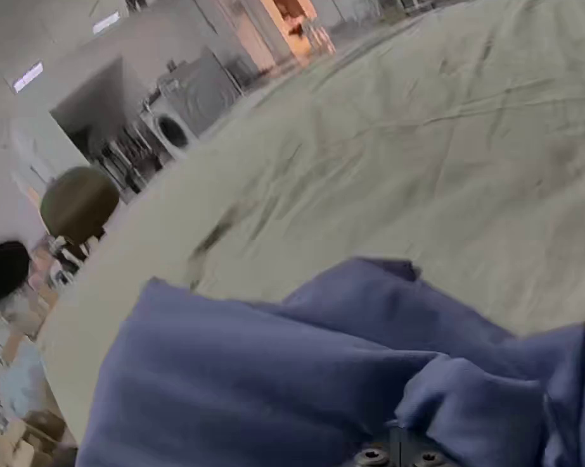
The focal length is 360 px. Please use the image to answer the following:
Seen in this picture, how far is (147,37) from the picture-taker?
5.56 m

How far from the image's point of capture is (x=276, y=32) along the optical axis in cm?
603.4

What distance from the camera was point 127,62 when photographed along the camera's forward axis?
561.9cm

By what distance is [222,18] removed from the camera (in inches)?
227.48

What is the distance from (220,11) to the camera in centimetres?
571.2
